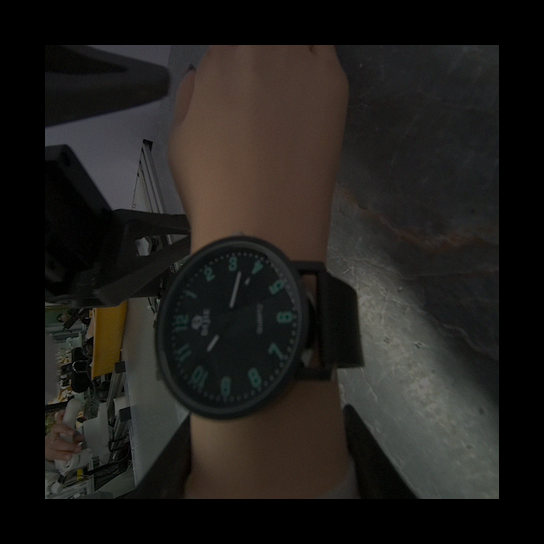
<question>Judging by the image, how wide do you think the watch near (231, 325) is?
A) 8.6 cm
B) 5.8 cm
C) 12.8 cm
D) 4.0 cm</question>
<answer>B)</answer>
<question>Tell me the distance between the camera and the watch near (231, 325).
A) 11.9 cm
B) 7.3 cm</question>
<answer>B)</answer>
